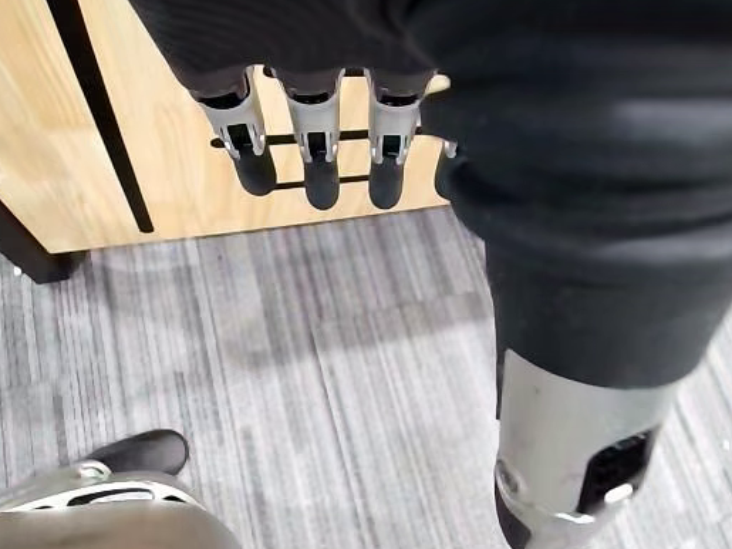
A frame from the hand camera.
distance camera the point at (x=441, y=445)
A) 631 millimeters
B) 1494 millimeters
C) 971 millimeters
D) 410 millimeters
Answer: A) 631 millimeters
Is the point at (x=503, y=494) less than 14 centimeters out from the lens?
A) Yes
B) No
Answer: A) Yes
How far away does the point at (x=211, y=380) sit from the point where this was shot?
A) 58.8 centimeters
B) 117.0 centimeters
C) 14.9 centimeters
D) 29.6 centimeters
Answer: A) 58.8 centimeters
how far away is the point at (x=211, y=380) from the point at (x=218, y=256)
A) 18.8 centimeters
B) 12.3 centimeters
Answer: A) 18.8 centimeters
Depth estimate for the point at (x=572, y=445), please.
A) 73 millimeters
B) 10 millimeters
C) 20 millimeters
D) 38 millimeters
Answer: A) 73 millimeters
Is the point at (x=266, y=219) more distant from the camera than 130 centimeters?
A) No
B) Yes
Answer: A) No
